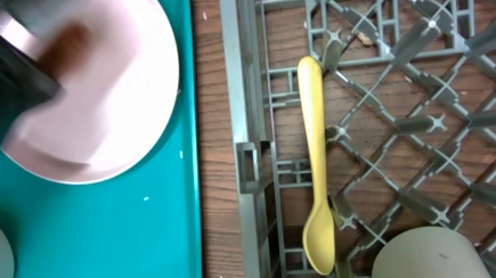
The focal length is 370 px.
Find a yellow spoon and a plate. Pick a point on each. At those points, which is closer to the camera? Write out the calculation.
Yellow spoon: pixel (320, 222), depth ≈ 26.8 cm
Plate: pixel (84, 137), depth ≈ 32.5 cm
Compare the depths: 26.8 < 32.5
Closer to the camera: yellow spoon
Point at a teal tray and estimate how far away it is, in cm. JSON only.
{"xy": [105, 236], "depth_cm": 33.6}
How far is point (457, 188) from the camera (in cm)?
28.5
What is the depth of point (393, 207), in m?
0.283
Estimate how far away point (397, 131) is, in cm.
27.7
